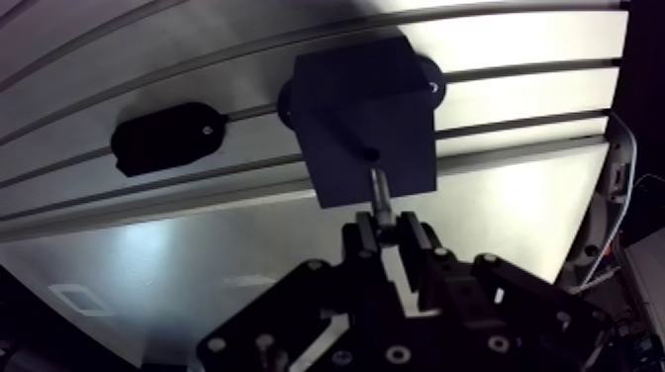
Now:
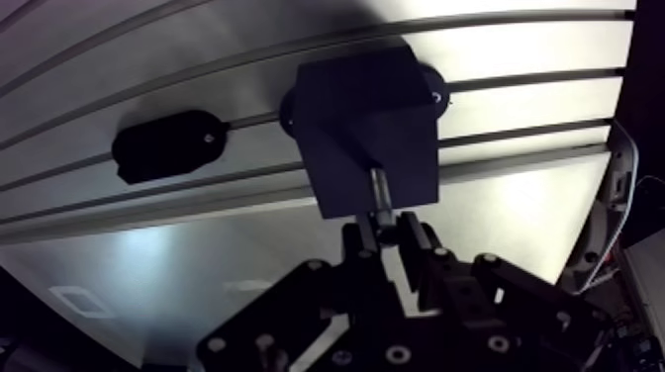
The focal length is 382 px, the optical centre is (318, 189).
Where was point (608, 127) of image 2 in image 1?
[605, 118]
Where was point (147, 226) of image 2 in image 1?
[146, 220]
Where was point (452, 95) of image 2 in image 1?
[449, 85]
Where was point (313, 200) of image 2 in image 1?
[312, 192]
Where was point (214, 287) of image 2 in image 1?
[213, 283]
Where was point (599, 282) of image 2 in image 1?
[599, 280]
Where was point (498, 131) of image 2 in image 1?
[495, 122]
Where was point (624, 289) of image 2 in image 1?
[625, 288]
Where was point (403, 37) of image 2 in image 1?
[399, 27]
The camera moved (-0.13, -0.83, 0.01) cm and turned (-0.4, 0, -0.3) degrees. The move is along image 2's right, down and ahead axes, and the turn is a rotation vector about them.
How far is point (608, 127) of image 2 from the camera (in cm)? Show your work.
Match in image 1: (605, 118)
Lens distortion: too large to triangulate
Depth by eye ≈ 25.8 cm
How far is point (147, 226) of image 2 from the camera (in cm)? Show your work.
Match in image 1: (146, 220)
Lens distortion: too large to triangulate
Depth by eye ≈ 34.8 cm
